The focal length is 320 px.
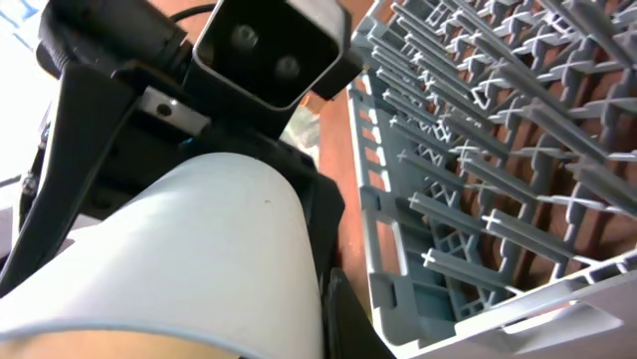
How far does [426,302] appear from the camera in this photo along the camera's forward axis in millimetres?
276

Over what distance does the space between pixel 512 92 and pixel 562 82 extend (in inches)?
2.14

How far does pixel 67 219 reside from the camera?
0.281 feet

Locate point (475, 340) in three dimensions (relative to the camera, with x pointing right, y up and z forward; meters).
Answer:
(0.090, -0.091, 0.180)

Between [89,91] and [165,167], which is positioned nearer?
[89,91]

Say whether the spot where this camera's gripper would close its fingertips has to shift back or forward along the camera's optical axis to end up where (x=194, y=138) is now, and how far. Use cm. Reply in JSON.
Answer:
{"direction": "forward", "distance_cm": 4.2}

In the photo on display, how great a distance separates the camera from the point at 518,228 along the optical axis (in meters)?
0.198

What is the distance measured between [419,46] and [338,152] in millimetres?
305

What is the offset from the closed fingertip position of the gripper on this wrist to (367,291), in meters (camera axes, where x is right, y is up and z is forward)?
(0.067, -0.110, 0.318)

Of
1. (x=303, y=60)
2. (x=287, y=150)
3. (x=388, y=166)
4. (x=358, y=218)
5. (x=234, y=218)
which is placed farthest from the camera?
(x=358, y=218)

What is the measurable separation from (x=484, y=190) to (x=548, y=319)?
0.131 m

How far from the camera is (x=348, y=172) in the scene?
0.590 metres

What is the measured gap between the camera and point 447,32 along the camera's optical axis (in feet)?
1.414

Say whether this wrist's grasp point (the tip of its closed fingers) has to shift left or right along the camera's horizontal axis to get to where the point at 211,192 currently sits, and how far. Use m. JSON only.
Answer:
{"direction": "left", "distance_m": 0.026}

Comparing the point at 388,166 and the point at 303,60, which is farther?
the point at 388,166

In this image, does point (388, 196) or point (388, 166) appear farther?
point (388, 166)

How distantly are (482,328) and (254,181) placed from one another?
15.3 cm

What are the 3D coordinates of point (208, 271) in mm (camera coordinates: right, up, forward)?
(-18, -16, 56)

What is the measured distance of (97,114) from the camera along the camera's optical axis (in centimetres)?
10.0

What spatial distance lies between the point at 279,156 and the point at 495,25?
0.352 meters

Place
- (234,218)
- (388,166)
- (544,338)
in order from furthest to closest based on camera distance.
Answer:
(388,166) → (544,338) → (234,218)

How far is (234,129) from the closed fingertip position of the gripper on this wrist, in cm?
8.1

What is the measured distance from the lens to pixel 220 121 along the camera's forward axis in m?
0.141

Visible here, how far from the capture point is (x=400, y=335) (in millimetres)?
237

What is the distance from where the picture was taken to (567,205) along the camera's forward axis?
234 millimetres

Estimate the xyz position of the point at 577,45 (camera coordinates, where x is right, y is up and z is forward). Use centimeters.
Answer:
(22.2, 11.2, 27.1)

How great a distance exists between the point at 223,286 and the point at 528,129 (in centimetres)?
32.1
